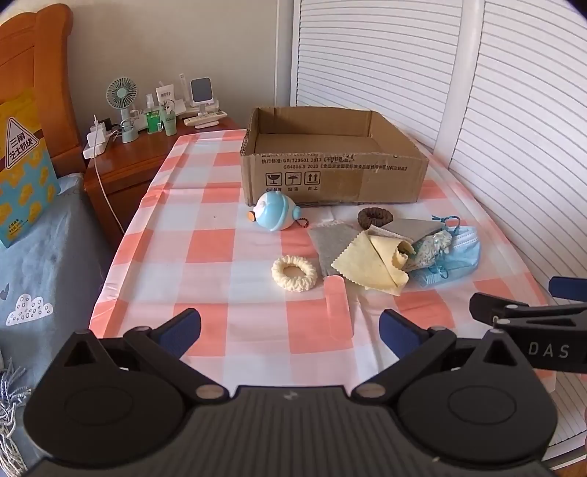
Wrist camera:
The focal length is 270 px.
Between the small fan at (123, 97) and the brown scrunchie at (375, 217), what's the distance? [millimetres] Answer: 796 millimetres
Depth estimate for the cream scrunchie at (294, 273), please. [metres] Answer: 0.285 metres
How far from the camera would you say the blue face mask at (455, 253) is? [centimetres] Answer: 27.5 centimetres
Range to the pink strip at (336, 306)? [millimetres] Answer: 256 millimetres
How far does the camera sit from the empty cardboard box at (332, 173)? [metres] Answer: 0.338 metres
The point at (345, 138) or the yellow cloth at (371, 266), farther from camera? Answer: the point at (345, 138)
